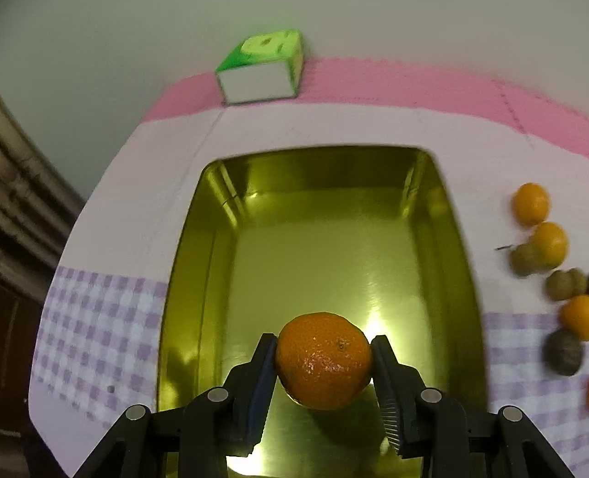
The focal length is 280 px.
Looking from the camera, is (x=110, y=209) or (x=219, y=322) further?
(x=110, y=209)

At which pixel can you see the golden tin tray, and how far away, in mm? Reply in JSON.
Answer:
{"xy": [322, 252], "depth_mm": 207}

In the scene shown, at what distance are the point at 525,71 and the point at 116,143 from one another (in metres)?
0.900

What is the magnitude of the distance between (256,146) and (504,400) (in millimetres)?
316

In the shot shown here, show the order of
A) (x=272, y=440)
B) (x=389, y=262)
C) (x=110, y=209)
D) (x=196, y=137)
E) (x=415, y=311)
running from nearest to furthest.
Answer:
(x=272, y=440) < (x=415, y=311) < (x=389, y=262) < (x=110, y=209) < (x=196, y=137)

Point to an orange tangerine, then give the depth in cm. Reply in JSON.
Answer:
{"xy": [323, 360], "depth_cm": 9.3}

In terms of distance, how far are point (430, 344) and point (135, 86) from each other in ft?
2.127

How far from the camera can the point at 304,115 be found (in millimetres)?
307

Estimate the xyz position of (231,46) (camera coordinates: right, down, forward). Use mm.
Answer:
(-113, -325, 385)

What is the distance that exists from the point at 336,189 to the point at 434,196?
0.271ft

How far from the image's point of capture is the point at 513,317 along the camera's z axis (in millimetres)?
155

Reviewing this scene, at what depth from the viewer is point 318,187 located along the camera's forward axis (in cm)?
23.4

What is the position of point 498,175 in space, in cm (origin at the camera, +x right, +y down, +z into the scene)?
(20.2, -7.1, 22.4)

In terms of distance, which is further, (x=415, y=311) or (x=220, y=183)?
(x=220, y=183)

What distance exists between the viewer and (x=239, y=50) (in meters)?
0.320

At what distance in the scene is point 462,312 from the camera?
0.460ft

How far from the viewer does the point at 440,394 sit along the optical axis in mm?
66

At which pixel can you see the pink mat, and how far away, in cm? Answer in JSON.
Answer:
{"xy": [459, 91], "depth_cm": 30.9}

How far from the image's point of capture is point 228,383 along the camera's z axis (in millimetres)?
81

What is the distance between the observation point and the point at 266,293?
0.197m
